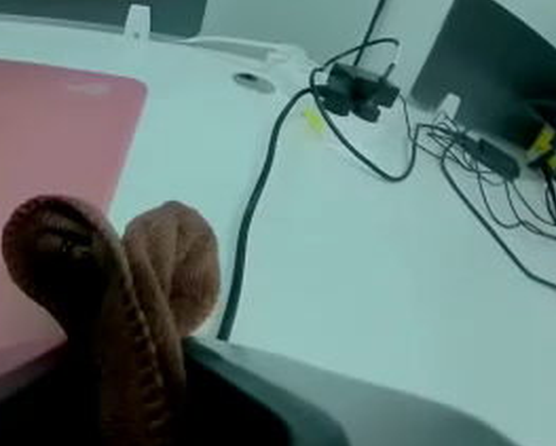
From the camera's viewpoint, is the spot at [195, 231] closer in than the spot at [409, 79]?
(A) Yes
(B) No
A
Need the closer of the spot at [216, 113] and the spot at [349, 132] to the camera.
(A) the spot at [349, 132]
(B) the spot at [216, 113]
B
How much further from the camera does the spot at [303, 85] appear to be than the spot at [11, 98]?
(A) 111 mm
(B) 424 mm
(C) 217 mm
C
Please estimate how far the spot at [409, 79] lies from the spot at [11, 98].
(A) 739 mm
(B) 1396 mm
A
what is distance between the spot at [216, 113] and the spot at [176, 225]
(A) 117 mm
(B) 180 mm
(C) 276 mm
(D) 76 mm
C
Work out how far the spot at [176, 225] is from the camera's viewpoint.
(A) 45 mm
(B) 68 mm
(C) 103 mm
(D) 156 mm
C
